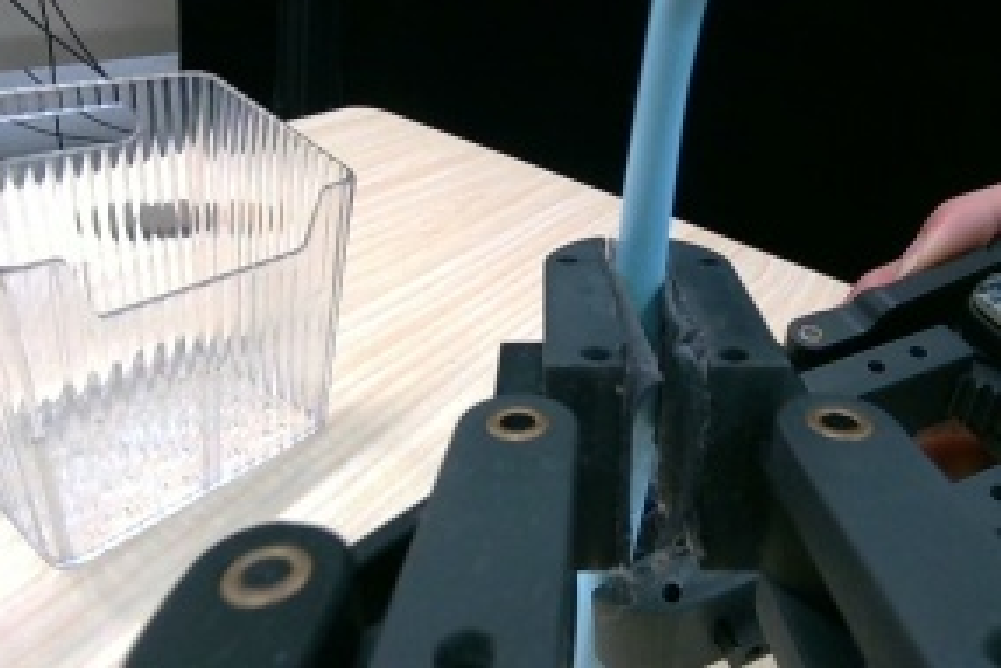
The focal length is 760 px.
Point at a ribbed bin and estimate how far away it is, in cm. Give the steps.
Location: (113, 257)
Edge pixels: (71, 84), (213, 483)
Apparent span = sqrt((213 - 71)^2 + (483 - 84)^2) = 424 px
Physical span ≈ 14.2 cm
Depth = focal length * physical span / apparent span = 760 * 14.2 / 424 = 25.5 cm
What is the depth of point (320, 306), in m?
0.26
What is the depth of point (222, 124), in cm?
28.3
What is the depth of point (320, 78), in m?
1.38
